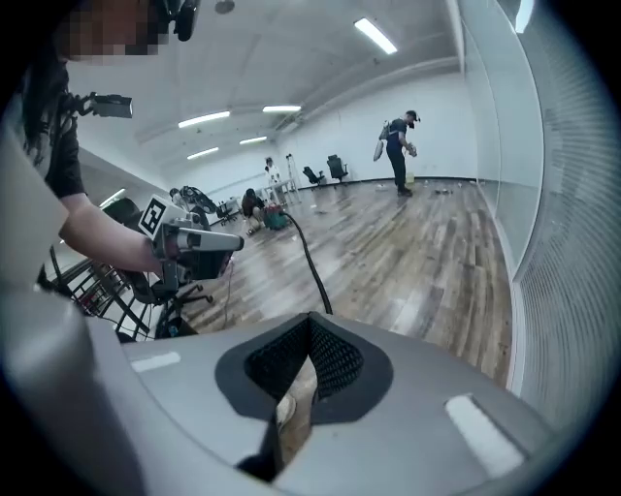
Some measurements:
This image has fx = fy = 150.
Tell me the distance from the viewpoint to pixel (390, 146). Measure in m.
2.2
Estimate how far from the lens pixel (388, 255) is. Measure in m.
1.2
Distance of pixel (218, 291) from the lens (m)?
1.4
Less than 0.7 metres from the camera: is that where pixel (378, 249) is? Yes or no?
No
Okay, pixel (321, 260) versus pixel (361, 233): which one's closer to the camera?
pixel (321, 260)
